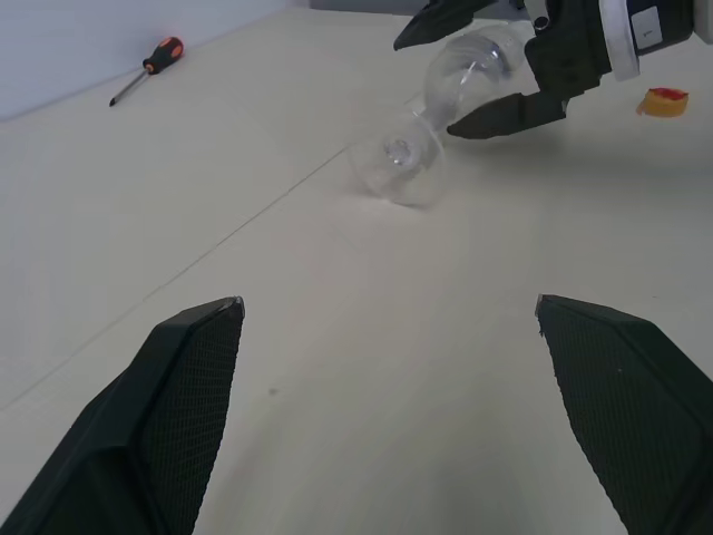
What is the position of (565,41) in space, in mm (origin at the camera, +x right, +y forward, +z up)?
(113, 237, 125)

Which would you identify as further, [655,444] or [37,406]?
[37,406]

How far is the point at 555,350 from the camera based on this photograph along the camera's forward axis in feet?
0.312

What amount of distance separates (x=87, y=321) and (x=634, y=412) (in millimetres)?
288

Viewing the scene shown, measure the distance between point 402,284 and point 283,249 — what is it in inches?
3.50

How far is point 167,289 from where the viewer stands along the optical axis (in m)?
0.280

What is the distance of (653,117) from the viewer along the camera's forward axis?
0.362 meters

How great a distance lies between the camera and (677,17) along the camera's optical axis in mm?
214

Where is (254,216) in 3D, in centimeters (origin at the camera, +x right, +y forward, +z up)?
(-7.7, 33.2, 4.0)

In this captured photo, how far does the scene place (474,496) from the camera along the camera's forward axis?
0.525 feet

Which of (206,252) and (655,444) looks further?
(206,252)

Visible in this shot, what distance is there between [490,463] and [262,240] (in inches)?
8.16

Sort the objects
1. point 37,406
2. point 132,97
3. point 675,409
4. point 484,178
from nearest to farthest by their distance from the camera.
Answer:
point 675,409, point 37,406, point 484,178, point 132,97

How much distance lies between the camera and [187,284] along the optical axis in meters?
0.281

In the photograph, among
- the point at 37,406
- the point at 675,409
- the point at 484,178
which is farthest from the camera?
the point at 484,178

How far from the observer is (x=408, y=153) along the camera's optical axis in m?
0.326

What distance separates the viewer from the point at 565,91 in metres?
0.256

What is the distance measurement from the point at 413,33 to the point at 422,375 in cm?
20.9

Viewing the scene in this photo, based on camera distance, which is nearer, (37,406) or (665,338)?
(665,338)

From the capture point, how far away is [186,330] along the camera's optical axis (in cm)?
7.5

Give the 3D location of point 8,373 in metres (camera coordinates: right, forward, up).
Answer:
(-0.197, 0.245, -0.059)

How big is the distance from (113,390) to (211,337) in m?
0.021

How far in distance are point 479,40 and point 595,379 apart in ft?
0.934
